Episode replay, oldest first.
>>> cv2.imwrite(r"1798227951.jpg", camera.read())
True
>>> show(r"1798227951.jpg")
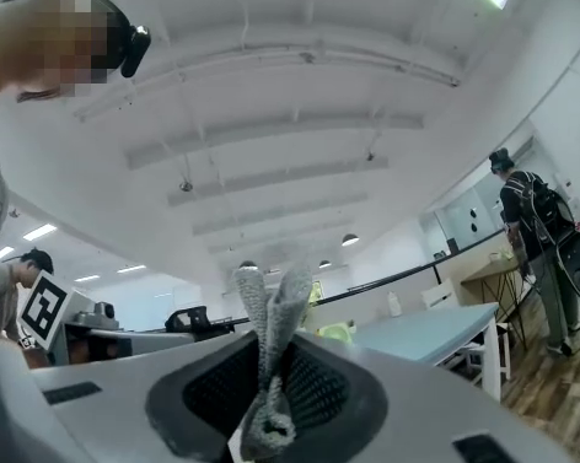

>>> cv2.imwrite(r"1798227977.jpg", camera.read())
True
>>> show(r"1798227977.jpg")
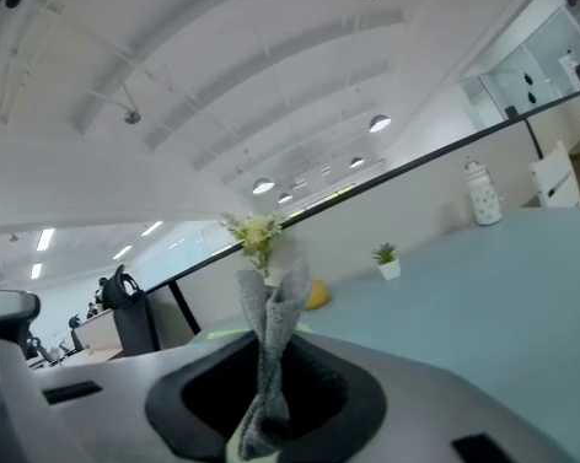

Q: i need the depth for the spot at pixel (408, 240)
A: It's 1.8 feet away.
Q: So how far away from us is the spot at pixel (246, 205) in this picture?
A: About 20.9 feet.
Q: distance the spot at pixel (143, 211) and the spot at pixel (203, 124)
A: It comes to 6.5 feet.
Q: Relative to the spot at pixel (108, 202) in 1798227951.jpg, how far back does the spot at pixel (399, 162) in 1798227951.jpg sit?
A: Roughly 7.8 feet farther from the camera.
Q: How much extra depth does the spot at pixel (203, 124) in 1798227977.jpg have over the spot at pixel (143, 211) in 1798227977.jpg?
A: It's 1.9 feet farther away.
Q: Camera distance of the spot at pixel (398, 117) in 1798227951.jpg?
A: It's about 10.3 feet away.
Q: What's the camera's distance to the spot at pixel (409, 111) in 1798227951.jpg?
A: 9.8 feet, roughly.
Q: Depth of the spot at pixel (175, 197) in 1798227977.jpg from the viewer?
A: Maybe 10.8 feet.
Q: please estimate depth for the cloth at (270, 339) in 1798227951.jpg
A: That's 0.3 feet.
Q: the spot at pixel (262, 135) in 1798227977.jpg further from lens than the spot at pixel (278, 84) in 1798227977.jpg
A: yes
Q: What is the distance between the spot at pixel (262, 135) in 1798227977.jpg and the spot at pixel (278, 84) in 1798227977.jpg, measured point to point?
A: roughly 4.4 feet
